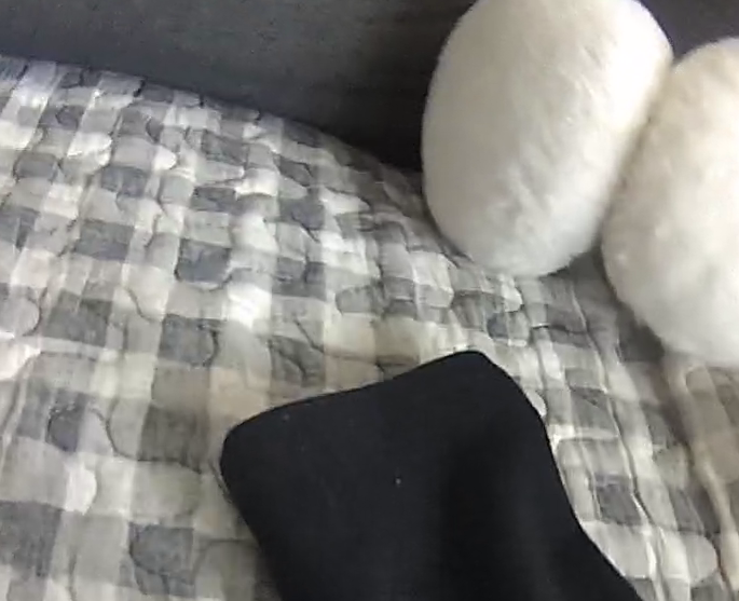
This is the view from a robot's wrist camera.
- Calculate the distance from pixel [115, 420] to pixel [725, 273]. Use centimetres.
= 17.4
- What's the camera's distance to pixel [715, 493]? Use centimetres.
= 22.8
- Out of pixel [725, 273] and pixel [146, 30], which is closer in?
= pixel [725, 273]
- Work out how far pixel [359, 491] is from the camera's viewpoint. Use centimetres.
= 18.4
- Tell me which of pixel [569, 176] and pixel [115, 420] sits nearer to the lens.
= pixel [115, 420]
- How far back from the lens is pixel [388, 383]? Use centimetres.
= 21.0
